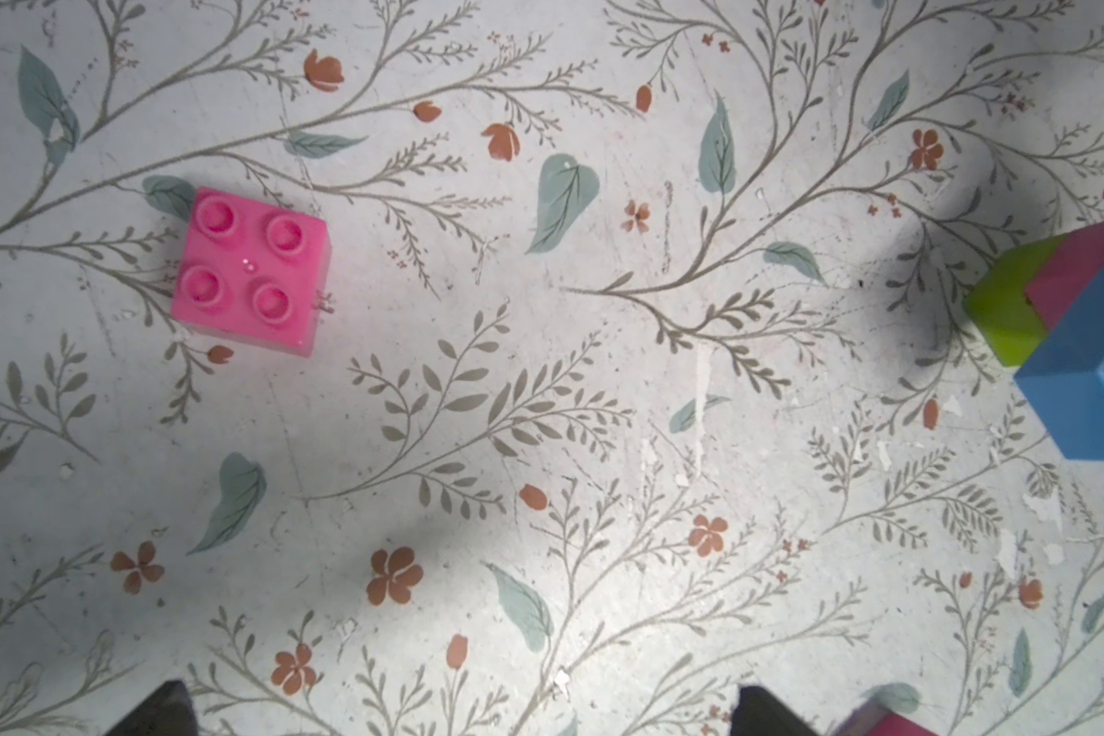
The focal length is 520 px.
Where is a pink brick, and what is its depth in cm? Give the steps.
Location: (256, 257)
Edge pixels: (237, 338), (270, 206)
Span in pixels = sqrt((270 - 237)^2 + (338 - 206)^2) = 136 px
Real span: about 3.2 cm
Distance from the camera = focal length * real span / span in pixels = 520 * 3.2 / 136 = 12.2 cm
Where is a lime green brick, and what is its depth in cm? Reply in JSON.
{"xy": [1000, 311], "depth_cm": 19.0}
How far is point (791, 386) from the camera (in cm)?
18.3
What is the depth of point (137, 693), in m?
0.139
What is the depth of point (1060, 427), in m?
0.153
